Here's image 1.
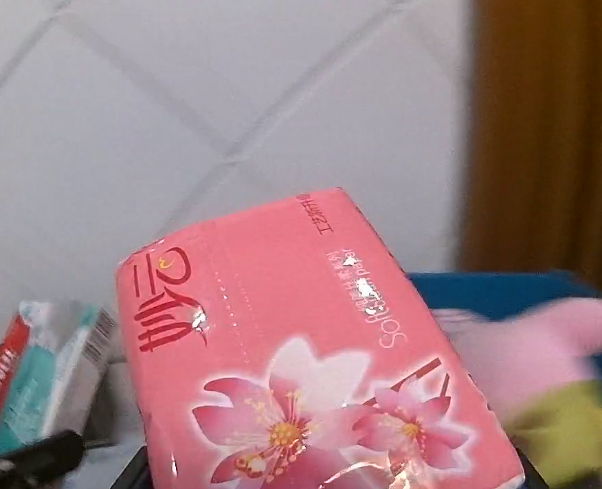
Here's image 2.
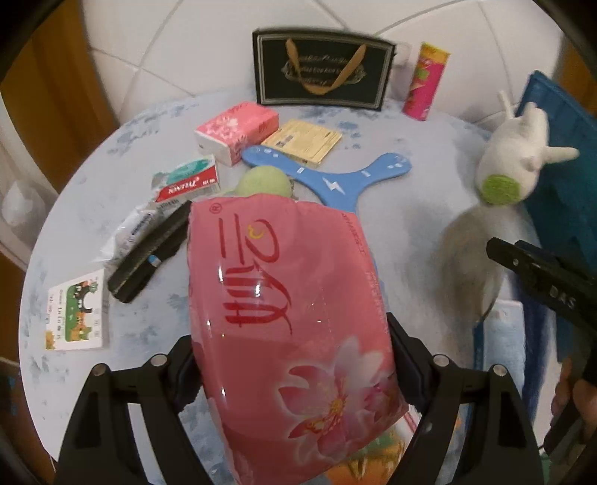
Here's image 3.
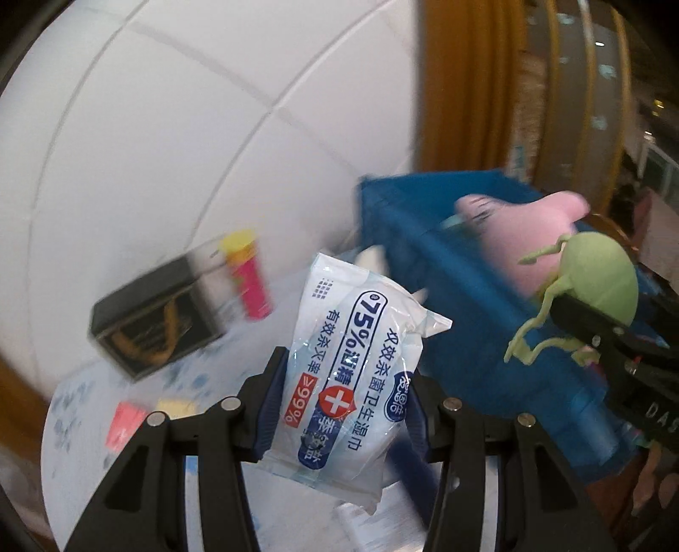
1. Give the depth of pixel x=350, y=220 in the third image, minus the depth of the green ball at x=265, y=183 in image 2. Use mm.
530 mm
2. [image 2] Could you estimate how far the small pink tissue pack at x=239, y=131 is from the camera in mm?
Roughly 294 mm
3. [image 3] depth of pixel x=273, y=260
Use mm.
Roughly 694 mm
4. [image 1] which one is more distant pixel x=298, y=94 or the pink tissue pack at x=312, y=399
Pixel x=298, y=94
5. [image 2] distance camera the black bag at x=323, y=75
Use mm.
Roughly 351 mm
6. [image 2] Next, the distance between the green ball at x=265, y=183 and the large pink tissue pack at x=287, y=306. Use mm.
Roughly 192 mm
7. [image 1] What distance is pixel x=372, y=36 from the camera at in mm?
Roughly 694 mm
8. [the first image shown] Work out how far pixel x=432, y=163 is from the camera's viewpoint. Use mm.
Roughly 789 mm
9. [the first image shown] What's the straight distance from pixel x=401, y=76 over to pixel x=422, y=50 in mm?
Roughly 73 mm
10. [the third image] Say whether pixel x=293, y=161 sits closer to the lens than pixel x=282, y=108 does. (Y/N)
N
